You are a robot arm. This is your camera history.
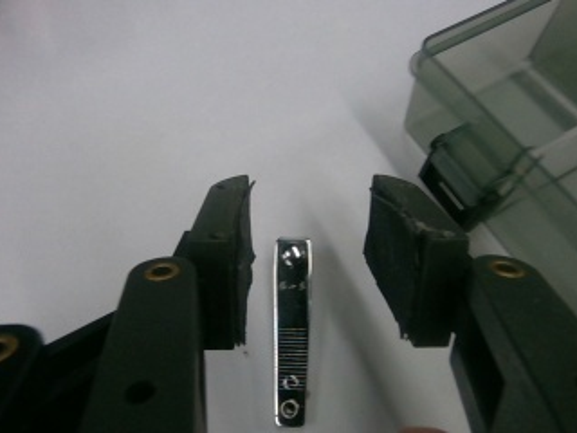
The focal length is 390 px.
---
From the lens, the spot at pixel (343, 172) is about 15.2 centimetres away.
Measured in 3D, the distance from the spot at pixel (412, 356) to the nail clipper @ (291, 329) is 3.9 centimetres.
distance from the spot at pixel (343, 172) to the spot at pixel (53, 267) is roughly 11.6 centimetres
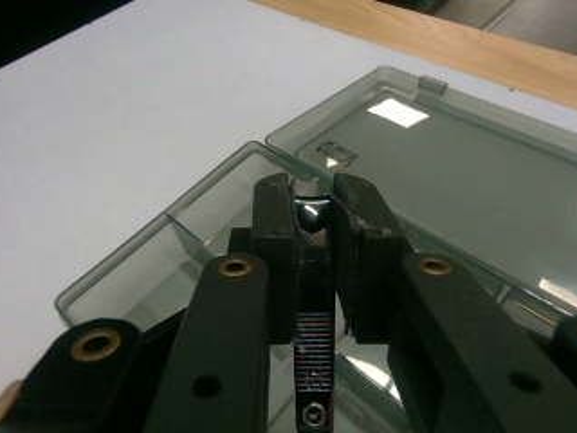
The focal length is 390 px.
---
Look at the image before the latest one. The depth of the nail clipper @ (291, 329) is 12.2 centimetres.
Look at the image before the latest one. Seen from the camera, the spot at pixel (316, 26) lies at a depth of 18.5 centimetres.
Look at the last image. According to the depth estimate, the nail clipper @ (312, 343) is 9.7 centimetres from the camera.
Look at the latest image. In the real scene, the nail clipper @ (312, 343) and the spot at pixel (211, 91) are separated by 26.3 centimetres, point to point.
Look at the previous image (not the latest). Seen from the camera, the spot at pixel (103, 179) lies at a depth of 16.0 centimetres.
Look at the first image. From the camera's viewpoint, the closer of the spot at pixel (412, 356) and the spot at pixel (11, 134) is the spot at pixel (412, 356).
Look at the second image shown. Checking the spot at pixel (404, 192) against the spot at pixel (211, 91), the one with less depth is the spot at pixel (404, 192).
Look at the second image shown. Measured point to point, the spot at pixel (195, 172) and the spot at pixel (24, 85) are 22.5 centimetres apart.
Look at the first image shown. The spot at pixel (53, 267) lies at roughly 14.6 centimetres from the camera.
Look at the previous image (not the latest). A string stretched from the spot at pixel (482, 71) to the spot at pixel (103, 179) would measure 15.5 centimetres.
